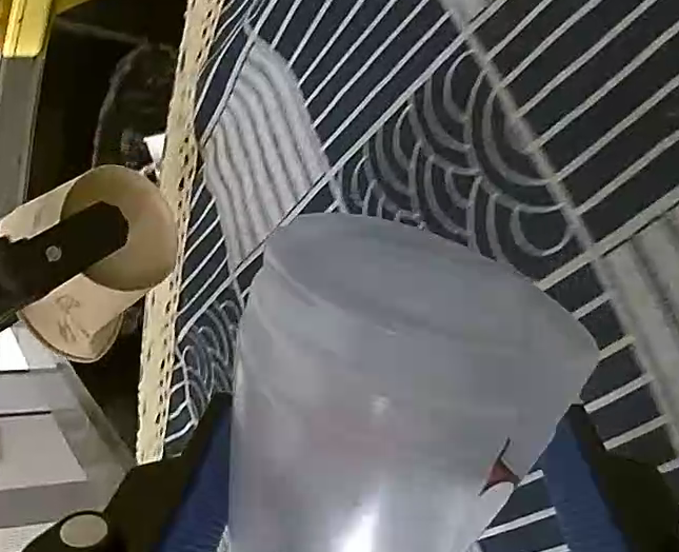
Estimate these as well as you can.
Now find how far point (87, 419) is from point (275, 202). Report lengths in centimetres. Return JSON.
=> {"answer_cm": 30.9}
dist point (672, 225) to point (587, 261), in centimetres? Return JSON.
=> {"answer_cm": 2.4}
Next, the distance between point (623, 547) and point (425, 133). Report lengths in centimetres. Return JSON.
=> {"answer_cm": 14.0}
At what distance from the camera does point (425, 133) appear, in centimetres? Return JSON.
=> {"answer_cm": 18.8}
